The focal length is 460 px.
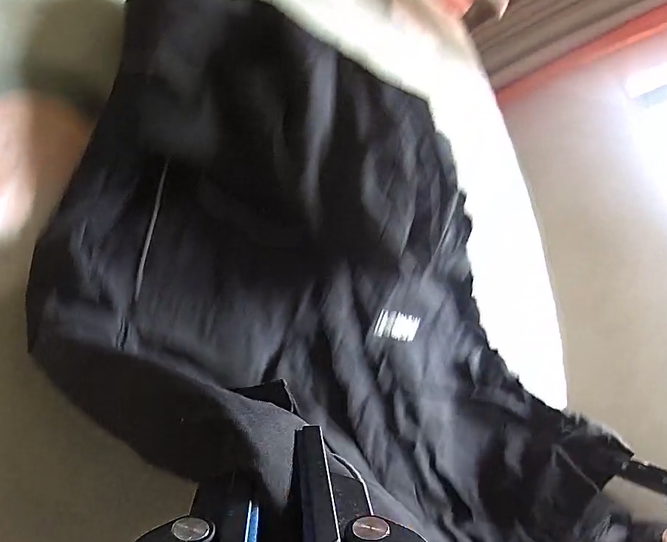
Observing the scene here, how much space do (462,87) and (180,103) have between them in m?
0.89

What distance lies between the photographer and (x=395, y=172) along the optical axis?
37.8cm

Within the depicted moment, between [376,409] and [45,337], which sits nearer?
[45,337]

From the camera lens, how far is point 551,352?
904 mm

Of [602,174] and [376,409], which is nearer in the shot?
[376,409]

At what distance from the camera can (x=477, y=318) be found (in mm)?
577

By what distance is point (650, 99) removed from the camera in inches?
52.37

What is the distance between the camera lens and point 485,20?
170.2 centimetres

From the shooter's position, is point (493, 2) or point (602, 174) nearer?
point (493, 2)

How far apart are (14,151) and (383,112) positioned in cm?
30.2

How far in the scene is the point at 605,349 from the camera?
1.38 m

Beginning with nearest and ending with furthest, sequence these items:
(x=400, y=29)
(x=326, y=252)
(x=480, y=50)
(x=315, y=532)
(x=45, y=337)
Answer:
(x=315, y=532), (x=45, y=337), (x=326, y=252), (x=400, y=29), (x=480, y=50)

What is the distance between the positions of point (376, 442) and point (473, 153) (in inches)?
26.70

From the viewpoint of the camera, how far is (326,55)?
36.9 centimetres

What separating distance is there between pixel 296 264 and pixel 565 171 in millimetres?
1552

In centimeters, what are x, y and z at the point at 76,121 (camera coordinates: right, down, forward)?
(-19.8, -12.5, 30.9)

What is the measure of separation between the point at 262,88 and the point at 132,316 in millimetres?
197

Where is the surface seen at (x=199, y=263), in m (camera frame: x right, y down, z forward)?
(-0.099, -0.007, 0.332)

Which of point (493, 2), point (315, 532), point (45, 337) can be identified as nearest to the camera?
point (315, 532)

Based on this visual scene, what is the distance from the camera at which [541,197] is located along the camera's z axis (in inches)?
64.21

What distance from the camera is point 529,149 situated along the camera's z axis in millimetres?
1686

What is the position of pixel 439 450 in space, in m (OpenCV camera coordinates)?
(0.113, 0.182, 0.441)

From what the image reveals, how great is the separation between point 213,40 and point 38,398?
0.30 metres
